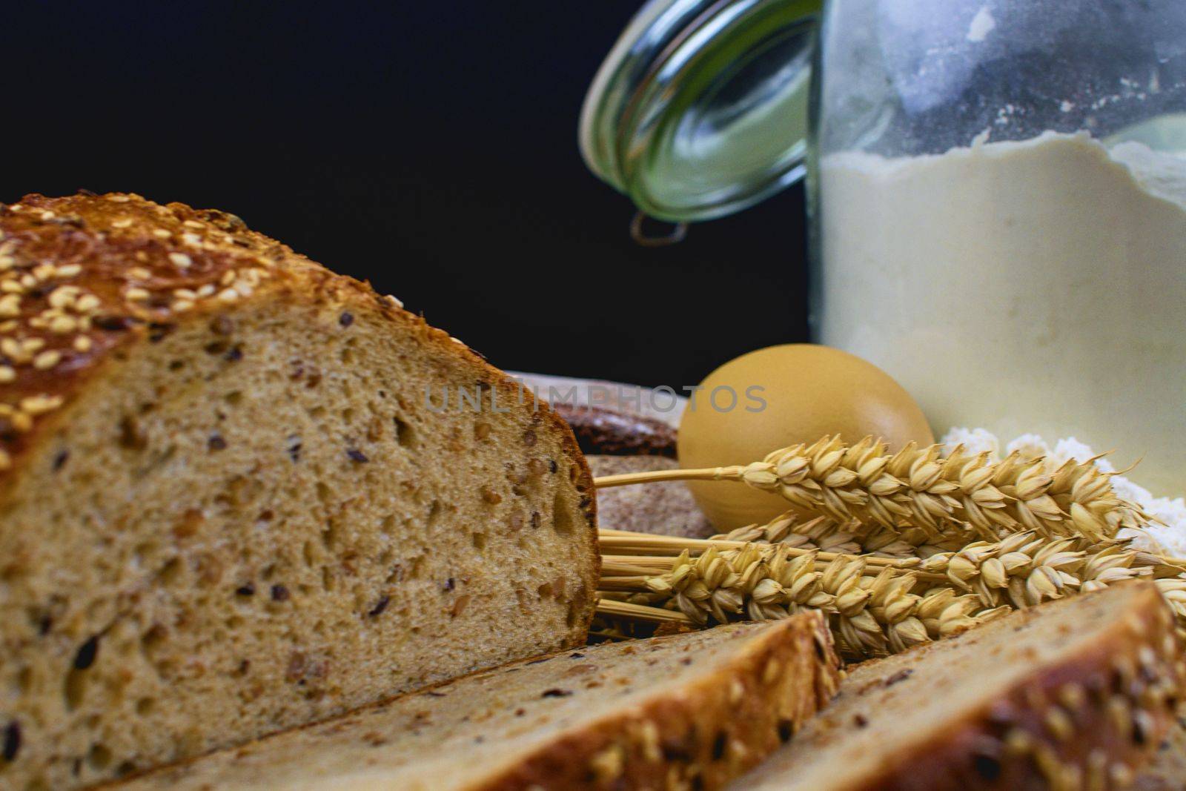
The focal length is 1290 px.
What's the depth of the brown egg located at (x=786, y=417) in this frame?
approximately 29.0cm
Tell me if the wheat stalk located at (x=926, y=494) is farther away than the point at (x=209, y=372).
yes
I'm trying to tell which is farther from the camera, the point at (x=476, y=520) or the point at (x=684, y=10).
the point at (x=684, y=10)
From where this photo was taken, how far away is the point at (x=555, y=621)?
approximately 25.5cm
